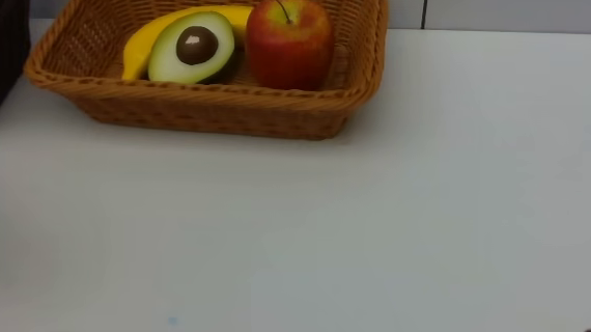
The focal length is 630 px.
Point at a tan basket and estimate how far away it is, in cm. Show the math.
Location: (194, 112)
Endpoints: (37, 43), (384, 61)
Size in the image = √((384 - 37)² + (61 - 43)²) = 347 px
Actual size ≈ 30.0 cm
Depth = focal length × actual size / size in the image = 630 × 30.0 / 347 = 54.5 cm
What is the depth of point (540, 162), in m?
0.56
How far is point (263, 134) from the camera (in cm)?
57.0
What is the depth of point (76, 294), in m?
0.46
